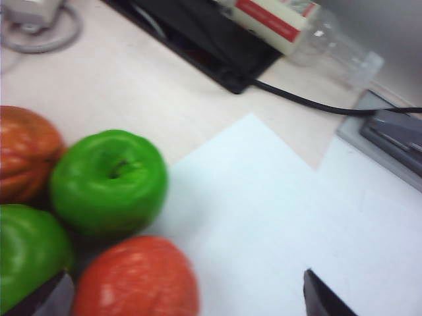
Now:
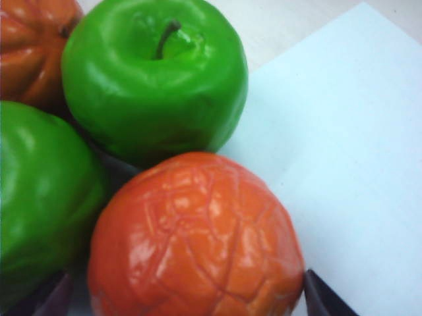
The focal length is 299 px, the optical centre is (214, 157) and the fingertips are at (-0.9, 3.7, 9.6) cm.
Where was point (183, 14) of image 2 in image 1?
[129, 149]
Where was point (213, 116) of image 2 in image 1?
[149, 207]
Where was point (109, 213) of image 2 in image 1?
[86, 277]
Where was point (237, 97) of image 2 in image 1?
[163, 193]
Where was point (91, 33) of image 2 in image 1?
[72, 164]
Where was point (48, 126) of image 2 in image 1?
[42, 222]
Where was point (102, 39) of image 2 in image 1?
[79, 167]
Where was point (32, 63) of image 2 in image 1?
[27, 180]
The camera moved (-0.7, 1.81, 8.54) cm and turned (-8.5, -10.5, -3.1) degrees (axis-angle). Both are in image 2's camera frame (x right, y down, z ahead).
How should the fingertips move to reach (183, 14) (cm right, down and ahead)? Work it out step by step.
Match in image 1: (129, 149)
Lens distortion: small
Corrected for the turn = (129, 149) rotated by (8.5, 10.5, 3.1) degrees = (187, 102)
Disparity in y = 102 - 14 = 88 px
Pixels from centre = 102 - 157 = -55 px
Depth = (focal length * move down - pixels from centre * move ahead) / disparity = (299 * 1.81 - (-55) * 8.54) / 88 = (541.19 - (-469.7)) / 88 = 1010.89 / 88 = 11.5 cm
Right of the camera = (x - centre x) * depth / focal length = (183 - 214) * 11.5 / 299 = -1.2 cm
Down from the camera = (y - centre y) * depth / focal length = (14 - 157) * 11.5 / 299 = -5.5 cm
From the fingertips = (right, down, depth) - fingertips = (-1.2, -5.5, 11.5) - (-0.9, 3.7, 9.6) = (-0.3, -9.2, 1.9) cm
Between the fingers? no
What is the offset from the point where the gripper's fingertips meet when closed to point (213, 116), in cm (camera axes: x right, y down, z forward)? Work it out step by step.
Match in image 1: (149, 207)
Lens distortion: small
Corrected for the turn = (149, 207) rotated by (8.5, 10.5, 3.1) degrees = (204, 159)
Disparity in y = 159 - 116 = 43 px
Pixels from centre = 159 - 157 = 2 px
Depth = (focal length * move down - pixels from centre * move ahead) / disparity = (299 * 1.81 - 2 * 8.54) / 43 = (541.19 - 17.08) / 43 = 524.11 / 43 = 12.2 cm
Right of the camera = (x - centre x) * depth / focal length = (213 - 214) * 12.2 / 299 = 0.0 cm
Down from the camera = (y - centre y) * depth / focal length = (116 - 157) * 12.2 / 299 = -1.7 cm
From the fingertips = (right, down, depth) - fingertips = (0.0, -1.7, 12.2) - (-0.9, 3.7, 9.6) = (0.9, -5.4, 2.6) cm
Between the fingers? no
